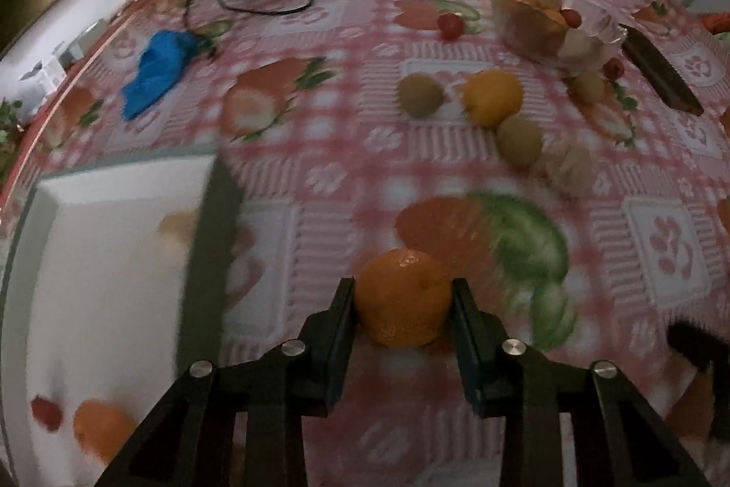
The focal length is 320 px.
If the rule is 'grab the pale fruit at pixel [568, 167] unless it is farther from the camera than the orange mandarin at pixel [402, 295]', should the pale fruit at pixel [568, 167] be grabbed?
no
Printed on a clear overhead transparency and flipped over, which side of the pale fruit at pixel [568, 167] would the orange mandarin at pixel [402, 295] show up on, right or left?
right
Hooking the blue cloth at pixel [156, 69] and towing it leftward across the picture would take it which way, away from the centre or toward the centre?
away from the centre
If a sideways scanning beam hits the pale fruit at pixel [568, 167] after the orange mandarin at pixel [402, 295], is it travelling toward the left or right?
right
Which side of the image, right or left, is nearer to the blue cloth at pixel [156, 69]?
left
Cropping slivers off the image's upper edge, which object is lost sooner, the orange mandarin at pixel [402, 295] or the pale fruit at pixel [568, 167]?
the pale fruit
